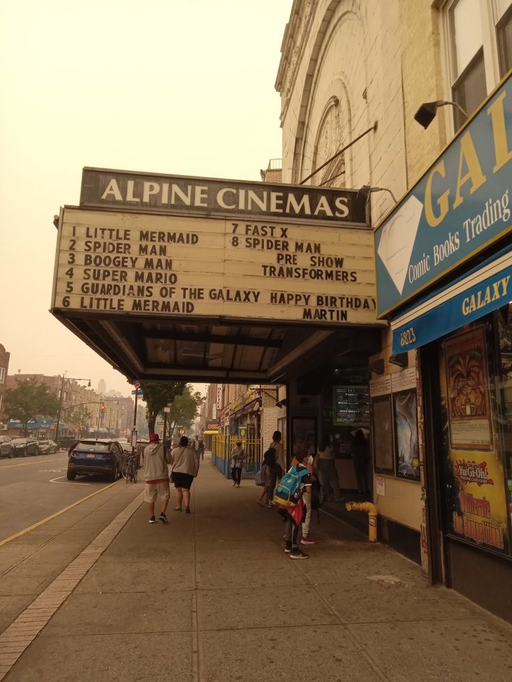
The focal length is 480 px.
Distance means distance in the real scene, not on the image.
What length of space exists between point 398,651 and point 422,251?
3.95m

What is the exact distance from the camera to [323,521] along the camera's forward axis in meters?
9.55

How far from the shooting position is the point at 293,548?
6707 millimetres

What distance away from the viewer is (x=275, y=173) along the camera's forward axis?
86.3ft

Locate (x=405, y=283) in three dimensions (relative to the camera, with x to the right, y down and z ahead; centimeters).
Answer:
(185, -71, 595)

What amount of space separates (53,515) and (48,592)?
6049 millimetres

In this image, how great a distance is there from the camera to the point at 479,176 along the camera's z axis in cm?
434

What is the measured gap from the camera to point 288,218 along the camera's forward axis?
712cm

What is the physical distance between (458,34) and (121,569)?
26.1 feet

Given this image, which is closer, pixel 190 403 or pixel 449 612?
pixel 449 612

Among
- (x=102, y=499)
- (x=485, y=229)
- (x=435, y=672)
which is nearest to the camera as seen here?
(x=435, y=672)

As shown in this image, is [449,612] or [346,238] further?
[346,238]

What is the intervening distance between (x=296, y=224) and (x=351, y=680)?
555 centimetres

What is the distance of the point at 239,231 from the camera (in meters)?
6.96

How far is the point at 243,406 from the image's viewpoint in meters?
26.5

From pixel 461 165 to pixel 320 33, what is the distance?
30.7 ft

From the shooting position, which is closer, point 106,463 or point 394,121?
point 394,121

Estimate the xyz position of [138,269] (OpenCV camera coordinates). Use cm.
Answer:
(-163, -99, 664)

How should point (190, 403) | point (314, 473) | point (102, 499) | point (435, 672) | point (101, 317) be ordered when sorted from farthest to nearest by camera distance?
point (190, 403) > point (102, 499) > point (314, 473) > point (101, 317) > point (435, 672)

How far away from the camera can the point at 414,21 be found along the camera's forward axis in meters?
6.70

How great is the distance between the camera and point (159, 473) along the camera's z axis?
9.41m

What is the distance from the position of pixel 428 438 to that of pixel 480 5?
501cm

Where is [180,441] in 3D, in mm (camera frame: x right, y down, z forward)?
(-1628, 2175, 10328)
